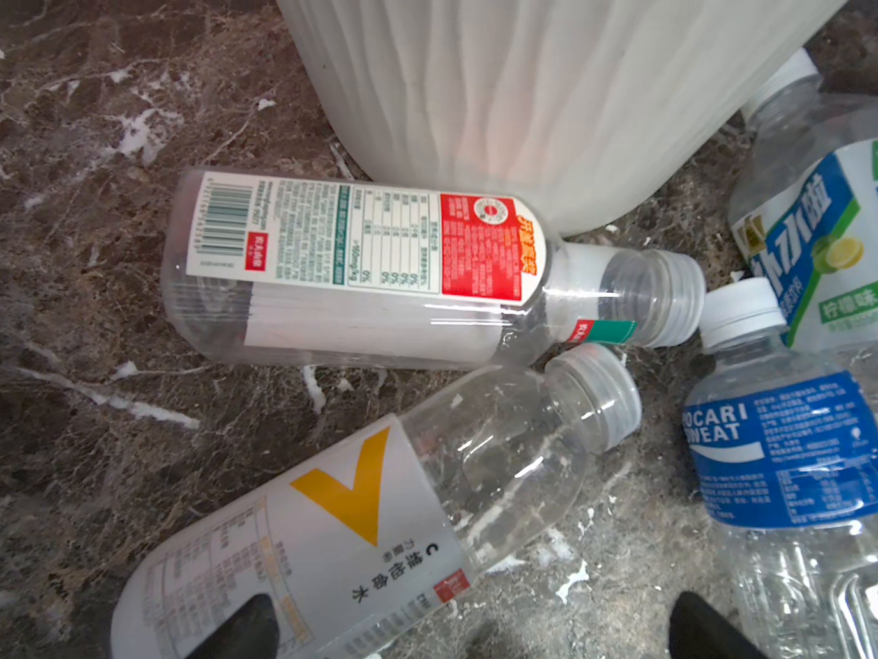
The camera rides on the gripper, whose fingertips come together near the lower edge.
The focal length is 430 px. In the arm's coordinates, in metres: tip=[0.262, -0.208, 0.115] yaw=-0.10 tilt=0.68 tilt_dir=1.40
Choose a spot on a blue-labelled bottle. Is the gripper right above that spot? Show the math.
Blue-labelled bottle: pixel (799, 486)
Going straight down, the gripper lands at: (458, 573)
Gap right in the image ≈ 0.119 m
Gap up in the image ≈ 0.024 m
Image right, in the arm's axes = (cos(yaw), sin(yaw)) = (cos(-0.10), sin(-0.10)) = (0.995, -0.100)
Image up, in the arm's axes = (-sin(yaw), cos(yaw)) = (0.100, 0.995)
Move = gap right · image right + gap up · image up = 0.119 · (0.995, -0.100) + 0.024 · (0.100, 0.995) = (0.121, 0.012) m
Goal = tip + move = (0.262, -0.208) + (0.121, 0.012) = (0.383, -0.196) m
Length of the move = √(0.121² + 0.012²) = 0.122 m
Lined up (within 0.02 m)? 0.122 ≥ 0.02, so no
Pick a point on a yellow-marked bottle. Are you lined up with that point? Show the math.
Yellow-marked bottle: pixel (364, 536)
Going straight down, the gripper lands at: (458, 573)
Gap right in the image ≈ -0.028 m
Gap up in the image ≈ 0.012 m
Image right, in the arm's axes = (cos(yaw), sin(yaw)) = (cos(-0.10), sin(-0.10)) = (0.995, -0.100)
Image up, in the arm's axes = (-sin(yaw), cos(yaw)) = (0.100, 0.995)
Move = gap right · image right + gap up · image up = -0.028 · (0.995, -0.100) + 0.012 · (0.100, 0.995) = (-0.027, 0.015) m
Goal = tip + move = (0.262, -0.208) + (-0.027, 0.015) = (0.235, -0.193) m
Length of the move = √((-0.027)² + 0.015²) = 0.031 m
Lined up (within 0.02 m)? 0.031 ≥ 0.02, so no
